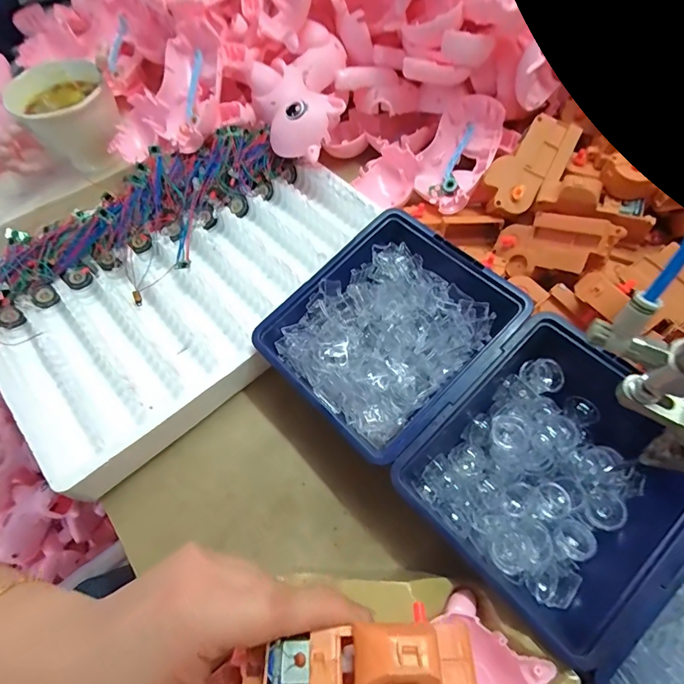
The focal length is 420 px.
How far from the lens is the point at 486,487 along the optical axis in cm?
29.0

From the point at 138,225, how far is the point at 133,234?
1.0 centimetres

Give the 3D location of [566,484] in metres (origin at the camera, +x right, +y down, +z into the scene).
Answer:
(0.160, 0.102, 0.297)

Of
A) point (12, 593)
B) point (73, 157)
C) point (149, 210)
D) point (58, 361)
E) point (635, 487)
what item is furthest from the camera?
point (73, 157)

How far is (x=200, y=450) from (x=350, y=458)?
12.0cm

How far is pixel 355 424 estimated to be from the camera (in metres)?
0.306

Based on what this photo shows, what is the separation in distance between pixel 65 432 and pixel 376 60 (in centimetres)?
45.0

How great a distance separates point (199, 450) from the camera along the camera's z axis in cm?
33.3

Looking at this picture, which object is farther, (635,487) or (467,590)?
(635,487)

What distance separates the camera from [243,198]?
17.01 inches

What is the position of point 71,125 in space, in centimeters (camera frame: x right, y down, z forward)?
(-28.5, -22.8, 43.8)

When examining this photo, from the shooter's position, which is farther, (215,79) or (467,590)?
(215,79)

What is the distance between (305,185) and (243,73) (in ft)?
0.399

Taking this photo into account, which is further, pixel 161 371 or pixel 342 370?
pixel 161 371

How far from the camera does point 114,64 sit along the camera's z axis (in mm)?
536

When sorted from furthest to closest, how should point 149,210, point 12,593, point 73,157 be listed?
1. point 73,157
2. point 149,210
3. point 12,593

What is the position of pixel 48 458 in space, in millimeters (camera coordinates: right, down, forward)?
(-204, 81, 290)

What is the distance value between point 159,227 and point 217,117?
0.128 metres

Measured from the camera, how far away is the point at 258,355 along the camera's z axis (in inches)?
12.93

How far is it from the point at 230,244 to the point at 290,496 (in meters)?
0.258

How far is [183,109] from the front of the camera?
442mm

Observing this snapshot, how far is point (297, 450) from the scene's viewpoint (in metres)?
0.333

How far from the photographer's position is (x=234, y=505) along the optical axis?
308mm
